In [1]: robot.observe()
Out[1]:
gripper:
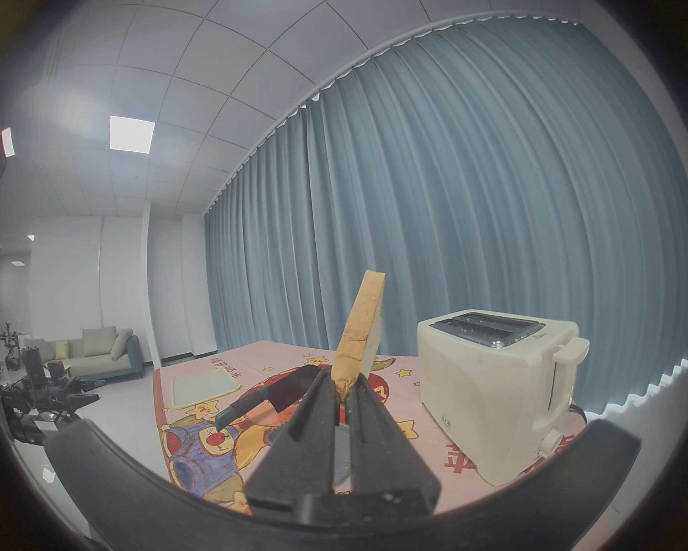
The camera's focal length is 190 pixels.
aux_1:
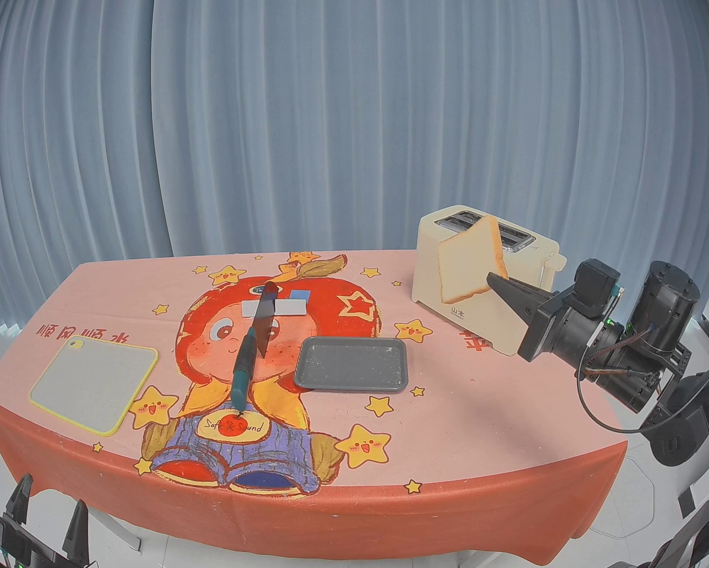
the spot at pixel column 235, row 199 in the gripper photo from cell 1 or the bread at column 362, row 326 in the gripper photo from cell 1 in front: the bread at column 362, row 326 in the gripper photo from cell 1
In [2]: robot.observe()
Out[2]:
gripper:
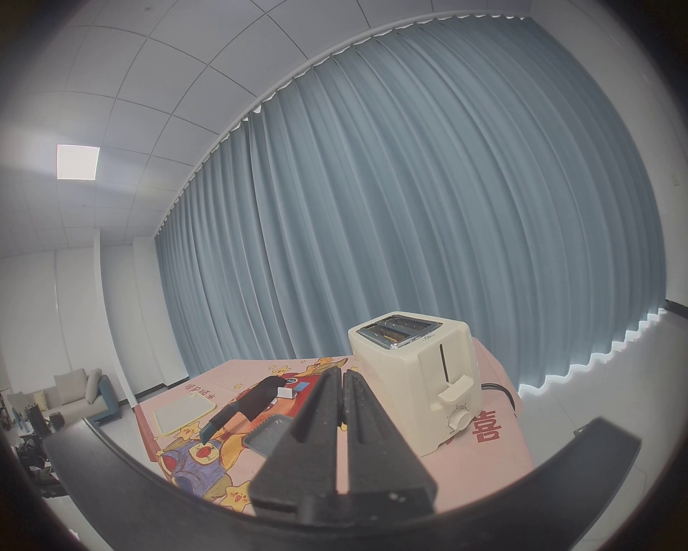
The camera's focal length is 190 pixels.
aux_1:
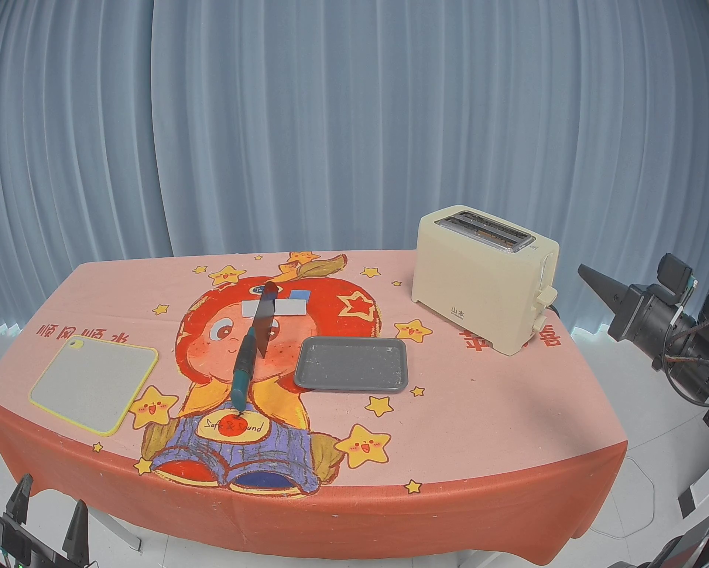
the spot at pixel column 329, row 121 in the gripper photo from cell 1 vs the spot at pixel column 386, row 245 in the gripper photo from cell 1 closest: the spot at pixel column 386, row 245 in the gripper photo from cell 1
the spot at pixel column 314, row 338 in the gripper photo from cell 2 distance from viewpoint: 50.2 inches
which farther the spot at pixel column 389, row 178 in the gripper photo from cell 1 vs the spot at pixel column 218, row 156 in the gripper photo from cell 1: the spot at pixel column 218, row 156 in the gripper photo from cell 1
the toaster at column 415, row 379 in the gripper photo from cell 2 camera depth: 7.3 inches
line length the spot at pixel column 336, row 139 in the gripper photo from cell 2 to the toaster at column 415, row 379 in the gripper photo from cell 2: 54.2 inches
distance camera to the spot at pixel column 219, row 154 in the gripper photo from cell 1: 74.7 inches
